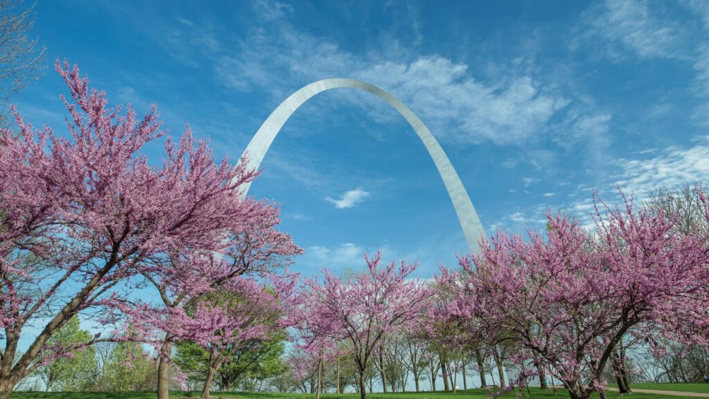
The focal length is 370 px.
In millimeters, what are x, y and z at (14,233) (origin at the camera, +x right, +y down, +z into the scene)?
(-6318, 625, 6973)

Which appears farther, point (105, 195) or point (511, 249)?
point (511, 249)

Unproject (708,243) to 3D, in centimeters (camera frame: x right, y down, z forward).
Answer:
(699, 87, 739)

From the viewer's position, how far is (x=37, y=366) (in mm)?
6430

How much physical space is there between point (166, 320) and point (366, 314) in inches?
327

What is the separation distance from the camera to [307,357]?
26625mm

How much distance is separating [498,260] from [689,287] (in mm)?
3472

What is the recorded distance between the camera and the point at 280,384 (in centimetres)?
5109

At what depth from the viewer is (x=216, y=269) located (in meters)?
10.7

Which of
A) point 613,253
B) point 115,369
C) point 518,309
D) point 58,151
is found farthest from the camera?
point 115,369

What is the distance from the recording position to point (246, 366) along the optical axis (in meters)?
28.2

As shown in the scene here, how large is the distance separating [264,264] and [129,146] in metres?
6.01

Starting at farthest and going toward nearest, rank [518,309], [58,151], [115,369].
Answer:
[115,369] → [518,309] → [58,151]

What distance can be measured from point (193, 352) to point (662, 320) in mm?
27705

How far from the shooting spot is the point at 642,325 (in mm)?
8812

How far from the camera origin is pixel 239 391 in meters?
23.0

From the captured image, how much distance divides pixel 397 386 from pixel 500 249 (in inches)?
1576

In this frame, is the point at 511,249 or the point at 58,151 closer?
the point at 58,151

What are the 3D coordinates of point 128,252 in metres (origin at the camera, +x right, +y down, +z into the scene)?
(-3.99, 0.93, 6.61)

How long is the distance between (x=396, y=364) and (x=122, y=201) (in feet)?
127

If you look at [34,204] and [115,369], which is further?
[115,369]

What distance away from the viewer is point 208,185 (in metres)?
6.89

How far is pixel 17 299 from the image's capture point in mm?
6824
